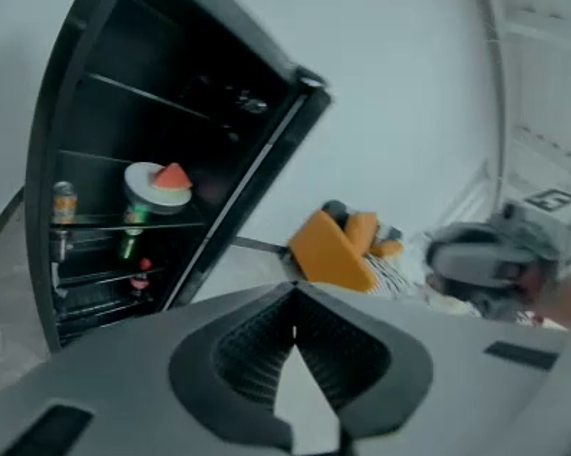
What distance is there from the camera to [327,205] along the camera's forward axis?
1.533 m

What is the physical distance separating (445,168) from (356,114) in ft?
4.673

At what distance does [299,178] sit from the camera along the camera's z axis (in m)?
1.262

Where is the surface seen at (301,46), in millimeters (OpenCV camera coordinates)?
(62, -743, 691)

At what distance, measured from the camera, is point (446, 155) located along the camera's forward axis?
64.90 inches

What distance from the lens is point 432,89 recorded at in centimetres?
106.8

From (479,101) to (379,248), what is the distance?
166.3 cm

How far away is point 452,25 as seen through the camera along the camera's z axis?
734 millimetres

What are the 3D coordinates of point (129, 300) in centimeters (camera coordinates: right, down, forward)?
(-51.2, 26.1, 64.9)

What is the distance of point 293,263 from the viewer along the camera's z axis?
181.2cm

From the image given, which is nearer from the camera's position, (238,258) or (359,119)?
(359,119)

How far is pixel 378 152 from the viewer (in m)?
1.322

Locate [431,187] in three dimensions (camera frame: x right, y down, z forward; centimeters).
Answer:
(149.1, -36.3, 192.3)

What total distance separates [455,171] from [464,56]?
1.286 meters

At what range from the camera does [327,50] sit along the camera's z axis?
28.80 inches

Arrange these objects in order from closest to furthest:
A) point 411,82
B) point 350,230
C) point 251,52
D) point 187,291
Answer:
point 251,52
point 187,291
point 411,82
point 350,230

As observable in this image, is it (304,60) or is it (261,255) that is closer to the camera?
(304,60)

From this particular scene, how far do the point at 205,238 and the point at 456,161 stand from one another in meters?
2.431

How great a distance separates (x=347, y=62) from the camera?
0.797 meters

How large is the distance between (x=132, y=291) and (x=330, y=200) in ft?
4.162

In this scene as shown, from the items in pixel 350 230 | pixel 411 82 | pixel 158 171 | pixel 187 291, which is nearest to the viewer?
pixel 158 171

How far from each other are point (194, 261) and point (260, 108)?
40.6 centimetres

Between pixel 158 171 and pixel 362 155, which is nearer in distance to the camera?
pixel 158 171
